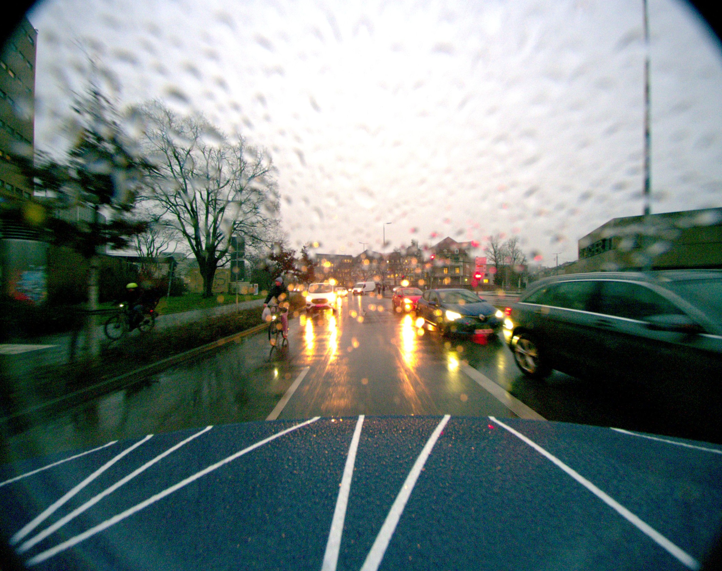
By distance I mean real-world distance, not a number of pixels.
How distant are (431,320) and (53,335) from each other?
1266cm

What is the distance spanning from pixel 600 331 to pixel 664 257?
3091 centimetres

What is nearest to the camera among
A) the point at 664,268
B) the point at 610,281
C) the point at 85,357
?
the point at 85,357

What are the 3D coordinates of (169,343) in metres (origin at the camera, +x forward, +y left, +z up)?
(6.88, 5.24, -1.50)

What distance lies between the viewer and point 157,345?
21.6 feet

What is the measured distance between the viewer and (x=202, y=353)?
21.6 ft

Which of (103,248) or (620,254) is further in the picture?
(620,254)

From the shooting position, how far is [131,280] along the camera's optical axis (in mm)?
25992

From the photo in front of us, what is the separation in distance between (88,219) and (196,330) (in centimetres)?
423

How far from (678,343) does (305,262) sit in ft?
88.1

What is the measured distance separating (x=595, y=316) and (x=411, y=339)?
545cm

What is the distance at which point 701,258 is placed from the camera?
69.7ft

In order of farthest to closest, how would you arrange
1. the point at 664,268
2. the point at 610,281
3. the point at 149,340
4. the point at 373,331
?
the point at 610,281
the point at 664,268
the point at 373,331
the point at 149,340

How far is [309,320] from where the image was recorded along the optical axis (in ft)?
53.9

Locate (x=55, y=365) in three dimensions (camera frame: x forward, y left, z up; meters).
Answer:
(5.52, 6.70, -1.69)

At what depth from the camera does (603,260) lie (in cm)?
2667

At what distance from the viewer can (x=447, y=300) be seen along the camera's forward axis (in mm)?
10073

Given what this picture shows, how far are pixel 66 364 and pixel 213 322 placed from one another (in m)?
4.41

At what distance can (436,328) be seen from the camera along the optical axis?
803cm

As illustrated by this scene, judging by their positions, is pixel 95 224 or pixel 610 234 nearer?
pixel 95 224

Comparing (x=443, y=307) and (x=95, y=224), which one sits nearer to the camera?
(x=95, y=224)

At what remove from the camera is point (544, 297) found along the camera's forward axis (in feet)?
13.3

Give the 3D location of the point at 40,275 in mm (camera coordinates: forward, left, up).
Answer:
(8603, 10918, 423)
